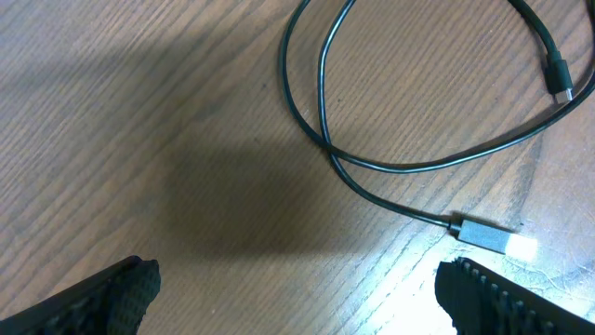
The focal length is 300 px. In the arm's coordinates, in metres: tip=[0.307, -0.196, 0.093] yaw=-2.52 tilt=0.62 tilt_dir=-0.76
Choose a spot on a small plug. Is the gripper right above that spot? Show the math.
Small plug: at (559, 80)
Spot straight below the gripper: (318, 244)
Error right in the image ≈ 0.147 m
Error up in the image ≈ 0.101 m
Image right, in the arm's axes = (cos(yaw), sin(yaw)) = (cos(-2.52), sin(-2.52)) = (-0.813, -0.582)
Image up, in the arm's axes = (-sin(yaw), cos(yaw)) = (0.582, -0.813)
Move = error right × image right + error up × image up = 0.147 × (-0.813, -0.582) + 0.101 × (0.582, -0.813) = (-0.061, -0.168) m
New position = tip + move = (0.307, -0.196) + (-0.061, -0.168) = (0.246, -0.364) m
Length of the move = √((-0.061)² + (-0.168)²) = 0.179 m
Lined up (within 0.02 m)? 0.179 ≥ 0.02, so no
